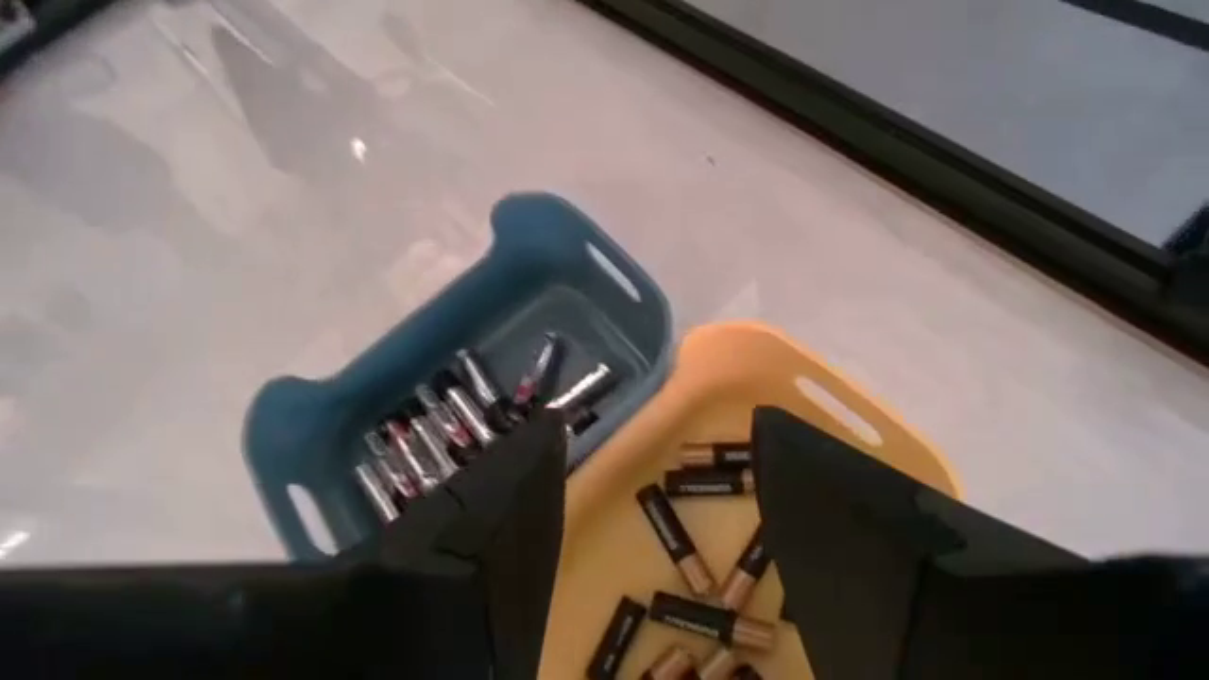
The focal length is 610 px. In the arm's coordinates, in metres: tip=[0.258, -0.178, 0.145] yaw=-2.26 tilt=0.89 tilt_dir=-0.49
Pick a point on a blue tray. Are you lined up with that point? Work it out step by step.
Blue tray: pixel (454, 408)
Going straight down, the gripper lands at: (718, 561)
Gap right in the image ≈ -0.110 m
Gap up in the image ≈ 0.066 m
Image right, in the arm's axes = (cos(yaw), sin(yaw)) = (cos(-2.26), sin(-2.26)) = (-0.636, -0.772)
Image up, in the arm's axes = (-sin(yaw), cos(yaw)) = (0.772, -0.636)
Move = gap right × image right + gap up × image up = -0.110 × (-0.636, -0.772) + 0.066 × (0.772, -0.636) = (0.121, 0.043) m
Target = tip + move = (0.258, -0.178) + (0.121, 0.043) = (0.379, -0.135) m
Distance to move = √(0.121² + 0.043²) = 0.128 m
Lined up (within 0.02 m)? 0.128 ≥ 0.02, so no
